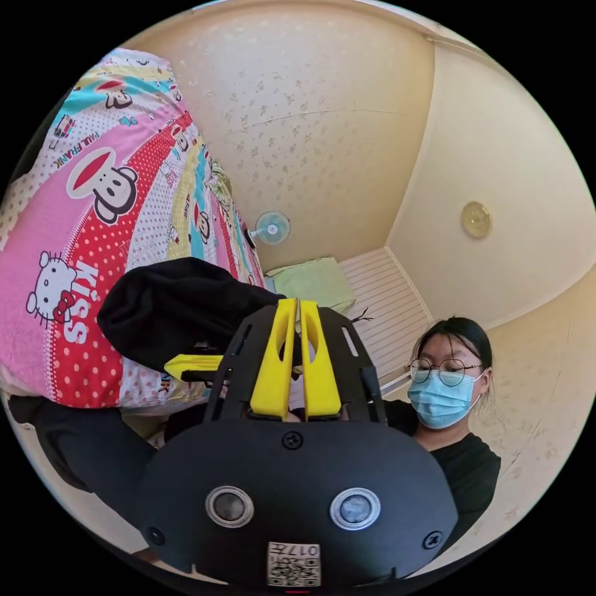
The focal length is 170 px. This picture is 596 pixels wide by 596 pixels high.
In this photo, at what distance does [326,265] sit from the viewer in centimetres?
294.2

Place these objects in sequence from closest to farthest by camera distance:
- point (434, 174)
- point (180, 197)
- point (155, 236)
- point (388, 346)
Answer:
point (155, 236) → point (180, 197) → point (434, 174) → point (388, 346)

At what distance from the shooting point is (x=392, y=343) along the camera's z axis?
8.626 ft

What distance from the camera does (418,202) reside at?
201.7 cm

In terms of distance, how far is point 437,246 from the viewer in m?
2.044

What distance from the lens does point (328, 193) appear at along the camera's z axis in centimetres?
190.4

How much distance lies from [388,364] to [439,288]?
4.936ft

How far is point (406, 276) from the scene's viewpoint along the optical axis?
2.985 m

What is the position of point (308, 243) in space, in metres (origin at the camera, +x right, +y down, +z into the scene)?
(0.110, -0.970, 2.582)

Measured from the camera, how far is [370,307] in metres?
2.880

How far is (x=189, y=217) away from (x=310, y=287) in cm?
228.9

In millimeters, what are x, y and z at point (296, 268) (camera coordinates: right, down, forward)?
(-79, -634, 2896)

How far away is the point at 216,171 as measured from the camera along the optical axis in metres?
1.093

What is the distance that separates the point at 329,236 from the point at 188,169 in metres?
2.279

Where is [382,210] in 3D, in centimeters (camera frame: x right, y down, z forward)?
(129.5, -153.3, 237.2)

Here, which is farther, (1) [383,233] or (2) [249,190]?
(1) [383,233]

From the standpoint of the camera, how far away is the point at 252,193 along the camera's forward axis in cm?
160.1

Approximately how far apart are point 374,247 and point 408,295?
1143mm

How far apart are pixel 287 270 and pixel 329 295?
822 millimetres

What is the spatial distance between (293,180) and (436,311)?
298.8 centimetres

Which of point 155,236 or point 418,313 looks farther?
point 418,313

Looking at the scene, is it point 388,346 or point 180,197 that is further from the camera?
point 388,346

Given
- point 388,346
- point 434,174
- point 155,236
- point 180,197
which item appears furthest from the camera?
point 388,346
